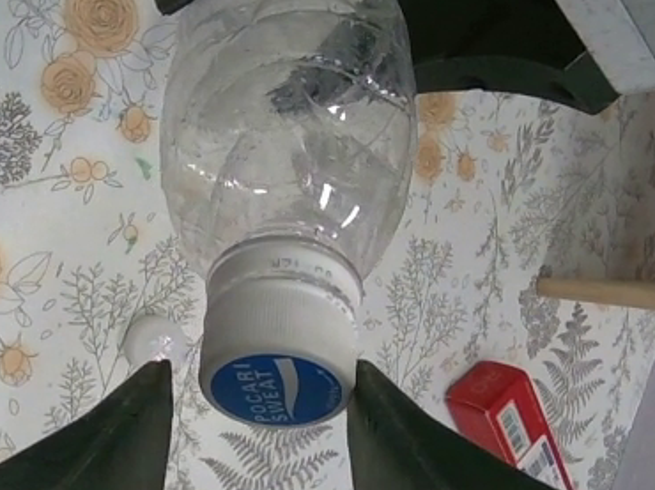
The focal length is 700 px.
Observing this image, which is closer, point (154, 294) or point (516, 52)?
point (516, 52)

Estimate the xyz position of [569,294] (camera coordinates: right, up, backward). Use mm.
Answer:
(185, -39, -552)

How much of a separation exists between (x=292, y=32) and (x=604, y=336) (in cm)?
55.2

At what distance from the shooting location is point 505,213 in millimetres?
545

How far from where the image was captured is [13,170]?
330 millimetres

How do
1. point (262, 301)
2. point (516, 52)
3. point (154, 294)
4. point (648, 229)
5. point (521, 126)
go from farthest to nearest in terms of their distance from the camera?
point (648, 229) > point (521, 126) > point (154, 294) > point (516, 52) > point (262, 301)

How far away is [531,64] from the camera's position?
0.19m

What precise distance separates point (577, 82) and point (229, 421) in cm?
29.5

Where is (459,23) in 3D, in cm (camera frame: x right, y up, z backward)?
(3.9, 6.5, -21.5)

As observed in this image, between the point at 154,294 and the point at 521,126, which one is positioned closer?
the point at 154,294

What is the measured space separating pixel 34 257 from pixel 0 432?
0.09 metres

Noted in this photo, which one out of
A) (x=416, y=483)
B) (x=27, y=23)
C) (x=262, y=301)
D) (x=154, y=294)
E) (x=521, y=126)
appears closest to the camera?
(x=416, y=483)

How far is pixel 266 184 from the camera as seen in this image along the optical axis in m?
0.14

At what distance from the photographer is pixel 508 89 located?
0.685ft

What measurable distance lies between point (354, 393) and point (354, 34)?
84 millimetres

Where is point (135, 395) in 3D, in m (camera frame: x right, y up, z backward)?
(-0.033, -0.026, -0.116)

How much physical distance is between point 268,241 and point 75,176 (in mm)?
250

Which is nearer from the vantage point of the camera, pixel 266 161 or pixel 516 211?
pixel 266 161

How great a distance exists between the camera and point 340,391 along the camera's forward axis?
12.7 cm

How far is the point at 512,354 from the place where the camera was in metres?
0.56

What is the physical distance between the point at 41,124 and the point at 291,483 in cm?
26.4

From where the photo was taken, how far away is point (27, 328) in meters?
0.34

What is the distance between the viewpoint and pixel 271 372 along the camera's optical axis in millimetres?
122
